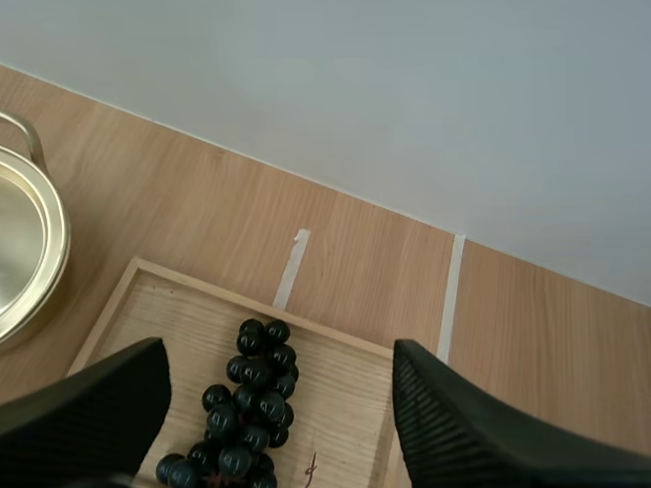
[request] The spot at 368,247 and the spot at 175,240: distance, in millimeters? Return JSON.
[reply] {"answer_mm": 189}
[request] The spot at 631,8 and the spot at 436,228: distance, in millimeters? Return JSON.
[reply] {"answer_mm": 263}
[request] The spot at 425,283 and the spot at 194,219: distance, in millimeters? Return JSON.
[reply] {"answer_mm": 240}
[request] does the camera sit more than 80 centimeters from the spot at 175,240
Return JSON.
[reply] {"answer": false}
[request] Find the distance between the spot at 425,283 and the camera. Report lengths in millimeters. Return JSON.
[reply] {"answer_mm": 419}
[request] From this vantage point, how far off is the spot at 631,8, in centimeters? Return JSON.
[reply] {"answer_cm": 21.1}
